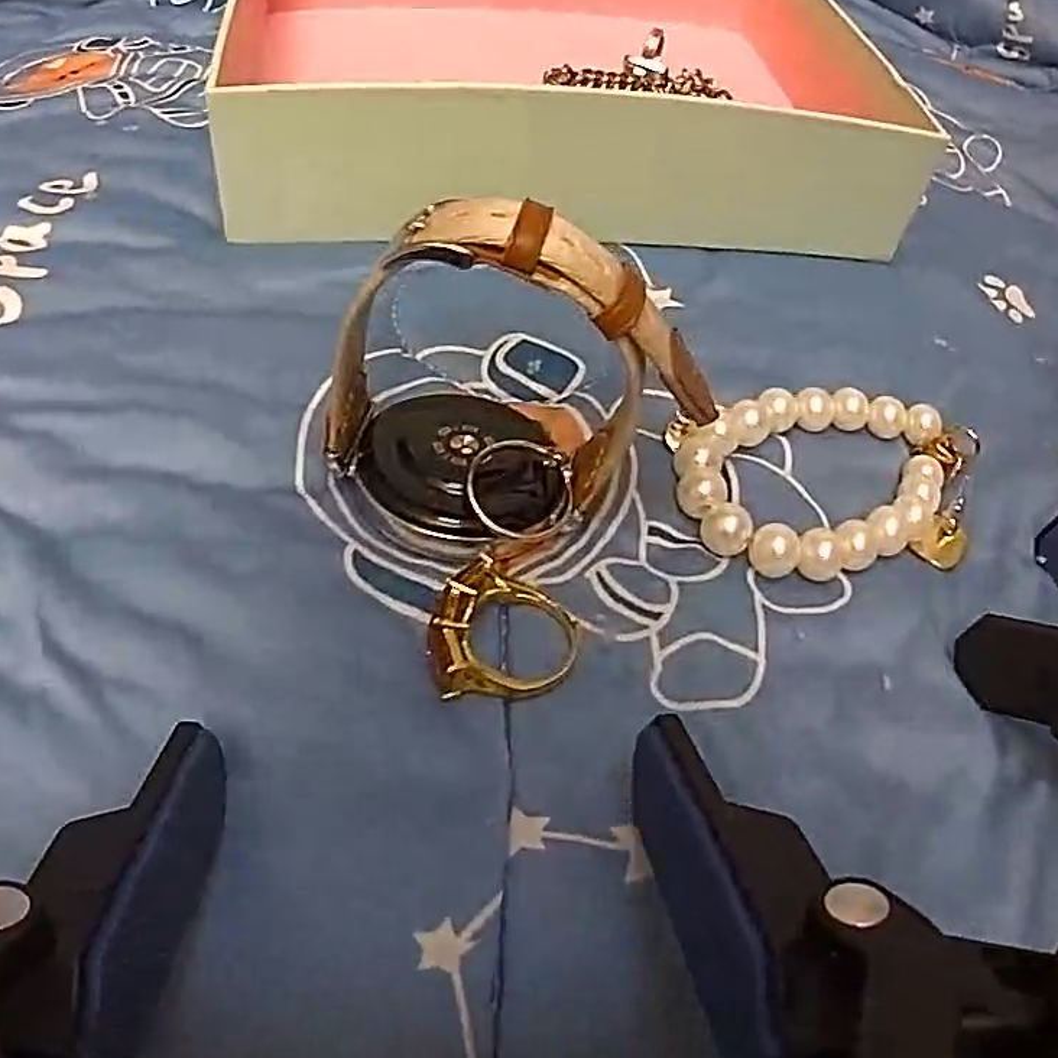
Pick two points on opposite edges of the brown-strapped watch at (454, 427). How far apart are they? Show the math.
Actual size ≈ 5.5 cm
Endpoints: (335, 358), (599, 511)
Apparent size = √((599 - 335)² + (511 - 358)²) = 305 px
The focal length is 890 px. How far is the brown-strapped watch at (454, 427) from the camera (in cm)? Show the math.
Depth = focal length × actual size / apparent size = 890 × 5.5 / 305 = 16.0 cm
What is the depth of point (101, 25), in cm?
33.0
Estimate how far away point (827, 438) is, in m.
0.18
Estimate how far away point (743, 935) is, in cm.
7.4
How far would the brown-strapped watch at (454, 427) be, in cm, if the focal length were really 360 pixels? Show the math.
Depth = focal length × actual size / apparent size = 360 × 5.5 / 305 = 6.5 cm
